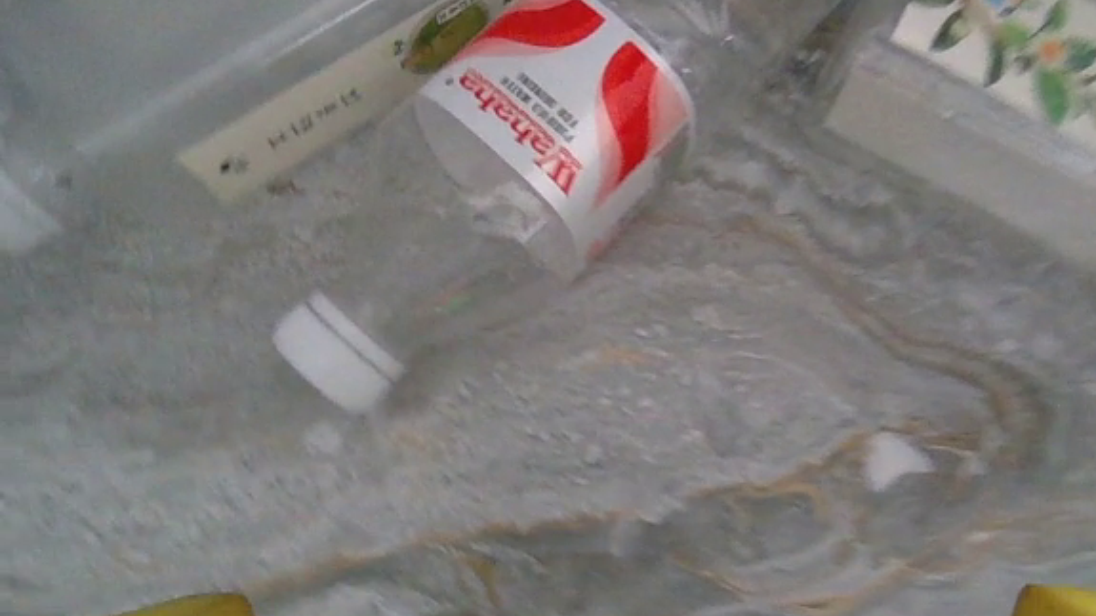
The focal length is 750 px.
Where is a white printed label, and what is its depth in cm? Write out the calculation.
Pixel: (561, 88)
Opposite edges: (489, 27), (649, 184)
Span in the image = sqrt((649 - 489)**2 + (184 - 27)**2) = 224 px
Physical span ~ 5.8 cm
Distance = focal length * physical span / span in the image = 750 * 5.8 / 224 = 19.4 cm
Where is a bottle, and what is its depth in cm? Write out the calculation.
Pixel: (527, 151)
Opposite edges: (490, 27), (650, 187)
Span in the image = sqrt((650 - 490)**2 + (187 - 27)**2) = 226 px
Physical span ~ 5.8 cm
Distance = focal length * physical span / span in the image = 750 * 5.8 / 226 = 19.2 cm
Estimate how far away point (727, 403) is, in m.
0.240
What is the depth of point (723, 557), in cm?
23.2
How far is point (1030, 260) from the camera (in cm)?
25.7
